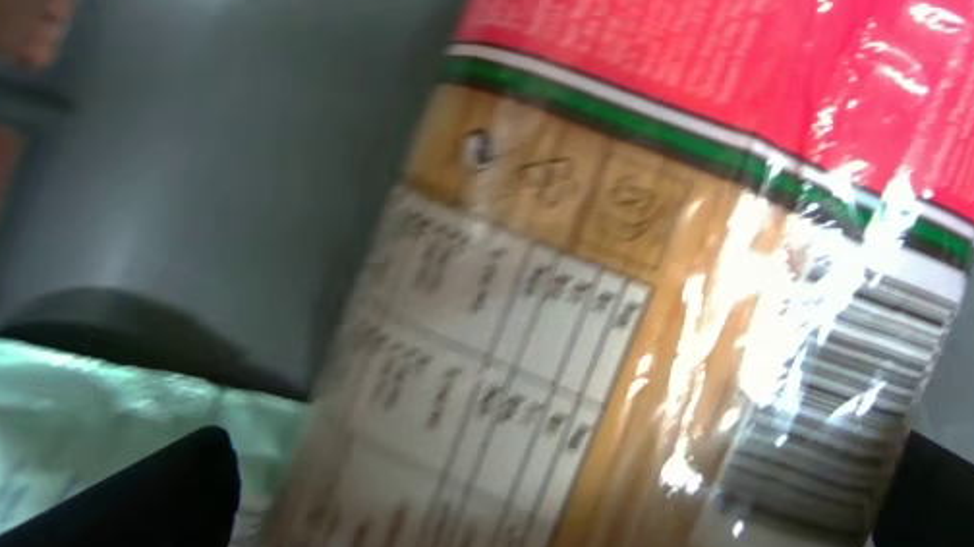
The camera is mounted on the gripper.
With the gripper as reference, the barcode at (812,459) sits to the right.
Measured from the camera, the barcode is 79 mm away.
